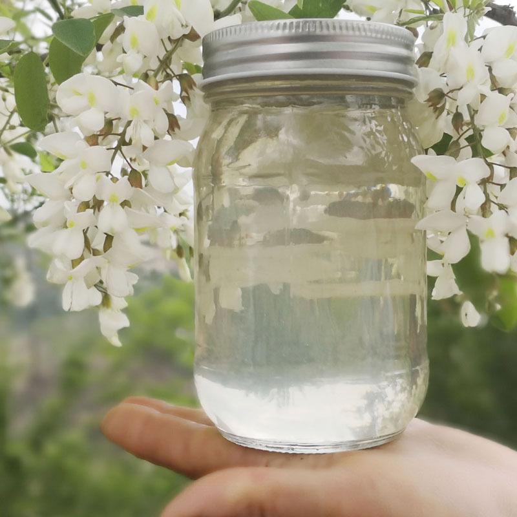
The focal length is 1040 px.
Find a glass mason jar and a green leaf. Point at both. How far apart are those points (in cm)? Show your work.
Glass mason jar: pixel (310, 236), depth ≈ 35.5 cm
Green leaf: pixel (31, 92), depth ≈ 35.3 cm
Gap across the image ≈ 10.6 cm
Depth gap = 35.5 - 35.3 = 0.2 cm
Straight-line distance = √(gap across the image² + depth gap²) = √(10.6² + 0.2²) = 10.6 cm
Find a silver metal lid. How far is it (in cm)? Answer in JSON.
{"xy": [310, 50], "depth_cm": 33.8}
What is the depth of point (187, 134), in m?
0.358
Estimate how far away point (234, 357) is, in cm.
36.9
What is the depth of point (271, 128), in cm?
35.9
